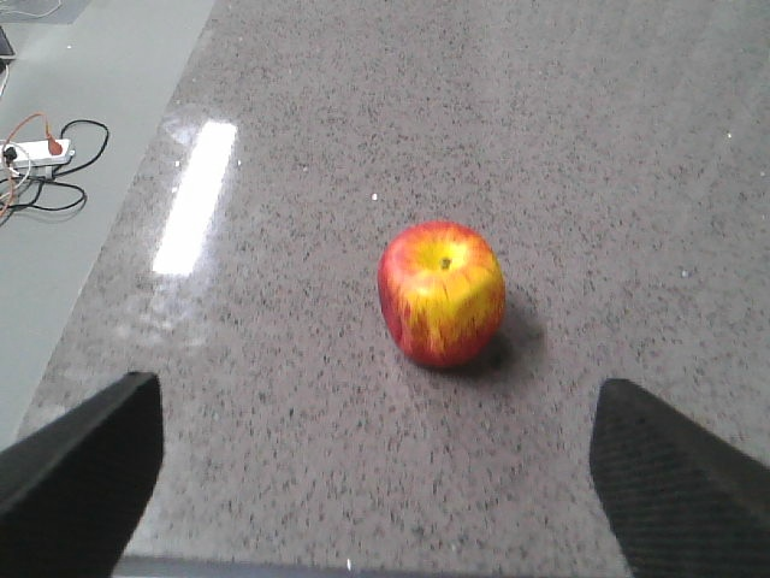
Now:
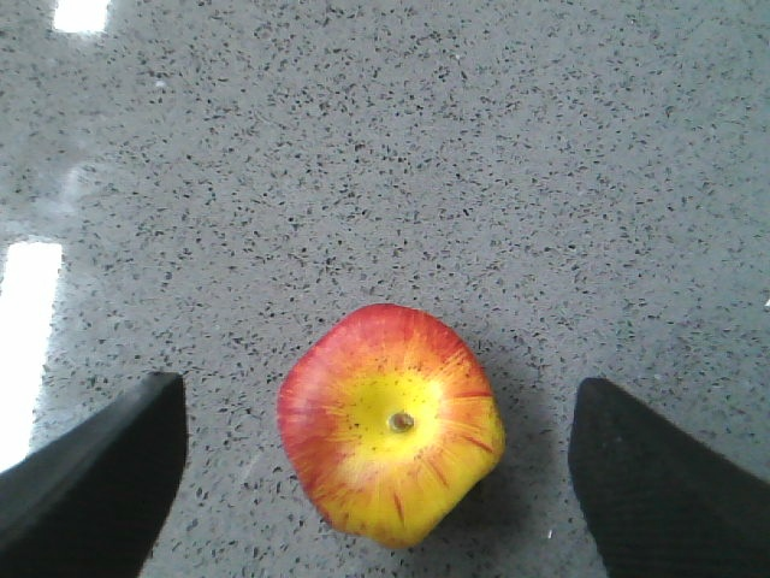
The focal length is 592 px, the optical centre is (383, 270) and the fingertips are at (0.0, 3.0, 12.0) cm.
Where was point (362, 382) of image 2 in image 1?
[424, 245]
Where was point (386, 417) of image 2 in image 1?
[437, 260]
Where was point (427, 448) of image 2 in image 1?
[460, 267]
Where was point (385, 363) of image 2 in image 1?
[436, 238]
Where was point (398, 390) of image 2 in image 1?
[443, 249]
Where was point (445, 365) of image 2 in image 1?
[468, 238]
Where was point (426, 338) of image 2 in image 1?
[457, 229]
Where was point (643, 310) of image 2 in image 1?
[599, 275]
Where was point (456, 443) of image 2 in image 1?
[475, 265]
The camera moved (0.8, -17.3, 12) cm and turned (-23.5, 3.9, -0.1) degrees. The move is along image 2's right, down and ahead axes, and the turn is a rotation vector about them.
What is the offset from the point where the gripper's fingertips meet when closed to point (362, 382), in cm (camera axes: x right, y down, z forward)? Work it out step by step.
Match in image 1: (424, 245)
Lens distortion: small
With the camera's turn undone = (424, 245) rotated by (23.5, -3.9, 0.1) degrees = (386, -17)
Parallax in y = -17 - 382 = -399 px
Pixels from centre = -17 - 270 = -287 px
Depth = (focal length * move down - pixels from centre * move ahead) / parallax = (592 * (-17.3) - (-287) * 12) / (-399) = (-10241.6 - (-3444)) / (-399) = -6797.6 / (-399) = 17.0 cm
Right of the camera = (x - centre x) * depth / focal length = (362 - 383) * 17.0 / 592 = -0.6 cm
Down from the camera = (y - centre y) * depth / focal length = (382 - 270) * 17.0 / 592 = 3.2 cm
Offset = (right, down, depth) - fingertips = (-0.6, 3.2, 17.0) - (0.0, 3.0, 12.0) = (-0.6, 0.2, 5.0) cm
Between the fingers? no
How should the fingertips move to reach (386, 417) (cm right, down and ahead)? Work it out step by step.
Match in image 1: (437, 260)
Lens distortion: small
With the camera's turn undone = (437, 260) rotated by (23.5, -3.9, 0.1) degrees = (400, 1)
Parallax in y = 1 - 417 = -416 px
Pixels from centre = 1 - 270 = -269 px
Depth = (focal length * move down - pixels from centre * move ahead) / parallax = (592 * (-17.3) - (-269) * 12) / (-416) = (-10241.6 - (-3228)) / (-416) = -7013.6 / (-416) = 16.9 cm
Right of the camera = (x - centre x) * depth / focal length = (386 - 383) * 16.9 / 592 = 0.1 cm
Down from the camera = (y - centre y) * depth / focal length = (417 - 270) * 16.9 / 592 = 4.2 cm
Offset = (right, down, depth) - fingertips = (0.1, 4.2, 16.9) - (0.0, 3.0, 12.0) = (0.1, 1.2, 4.9) cm
Between the fingers? no
